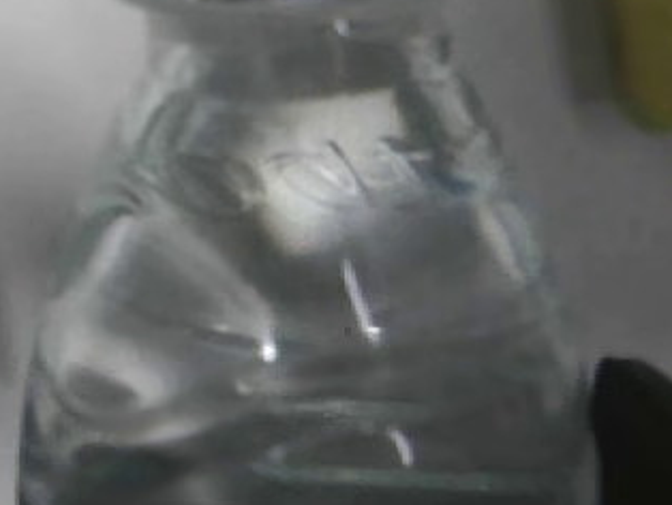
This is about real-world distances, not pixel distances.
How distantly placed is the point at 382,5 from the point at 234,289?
0.04 meters

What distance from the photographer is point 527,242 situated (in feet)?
0.44

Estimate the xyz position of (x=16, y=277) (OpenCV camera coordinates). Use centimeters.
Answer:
(-4.1, 0.3, 13.4)

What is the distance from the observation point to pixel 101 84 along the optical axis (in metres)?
0.12

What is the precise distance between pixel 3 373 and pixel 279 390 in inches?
1.97

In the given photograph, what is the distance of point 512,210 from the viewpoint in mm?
134

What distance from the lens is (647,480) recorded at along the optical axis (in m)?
0.11

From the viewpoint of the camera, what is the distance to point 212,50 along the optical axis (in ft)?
0.40

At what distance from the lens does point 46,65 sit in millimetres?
122

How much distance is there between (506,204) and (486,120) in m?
0.01

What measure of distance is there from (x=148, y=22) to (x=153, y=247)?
0.087ft

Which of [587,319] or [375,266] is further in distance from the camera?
[587,319]

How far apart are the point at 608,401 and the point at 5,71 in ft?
0.26

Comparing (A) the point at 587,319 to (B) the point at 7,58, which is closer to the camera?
(B) the point at 7,58

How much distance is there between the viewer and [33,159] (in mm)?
127

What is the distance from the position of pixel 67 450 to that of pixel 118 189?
1.23 inches

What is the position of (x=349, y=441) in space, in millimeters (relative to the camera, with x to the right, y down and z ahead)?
(1, 19, 108)

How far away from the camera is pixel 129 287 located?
0.388 ft

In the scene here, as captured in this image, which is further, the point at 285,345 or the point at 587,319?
the point at 587,319

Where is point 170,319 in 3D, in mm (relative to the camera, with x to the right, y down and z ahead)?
(-18, 7, 114)

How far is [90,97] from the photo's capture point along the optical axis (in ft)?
0.41
